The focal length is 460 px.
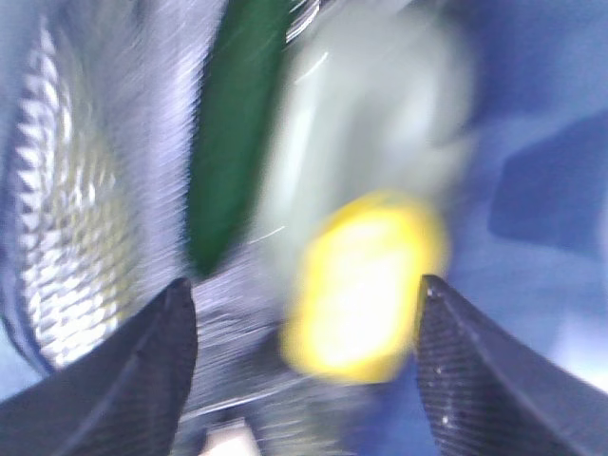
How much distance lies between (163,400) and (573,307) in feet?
0.516

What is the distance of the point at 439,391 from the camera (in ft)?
0.339

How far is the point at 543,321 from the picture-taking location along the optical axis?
0.633 ft

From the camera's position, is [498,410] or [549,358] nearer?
[498,410]

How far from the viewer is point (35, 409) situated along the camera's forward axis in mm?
67

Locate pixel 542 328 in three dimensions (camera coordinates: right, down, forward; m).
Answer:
(0.098, 0.049, 0.194)

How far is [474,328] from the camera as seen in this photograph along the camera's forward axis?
0.302ft

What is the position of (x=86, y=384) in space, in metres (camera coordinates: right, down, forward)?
(-0.035, 0.027, 0.074)

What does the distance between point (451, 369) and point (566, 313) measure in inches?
4.50

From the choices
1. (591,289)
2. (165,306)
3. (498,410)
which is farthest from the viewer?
(591,289)

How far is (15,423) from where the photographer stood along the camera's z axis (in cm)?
6.3

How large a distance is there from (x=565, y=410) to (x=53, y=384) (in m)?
0.077

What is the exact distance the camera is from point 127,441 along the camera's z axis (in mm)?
78

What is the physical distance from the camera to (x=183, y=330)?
0.108 m

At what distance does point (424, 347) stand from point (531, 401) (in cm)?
4.5

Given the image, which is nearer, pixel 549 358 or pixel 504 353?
pixel 504 353

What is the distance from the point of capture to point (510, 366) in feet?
0.261

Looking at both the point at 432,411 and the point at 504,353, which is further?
the point at 432,411

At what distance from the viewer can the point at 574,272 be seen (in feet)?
0.584

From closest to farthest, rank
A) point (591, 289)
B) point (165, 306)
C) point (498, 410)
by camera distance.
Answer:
1. point (498, 410)
2. point (165, 306)
3. point (591, 289)

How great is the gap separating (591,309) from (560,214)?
37 mm

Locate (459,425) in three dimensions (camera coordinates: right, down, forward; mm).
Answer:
(30, 42, 93)

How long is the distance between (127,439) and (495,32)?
182 mm
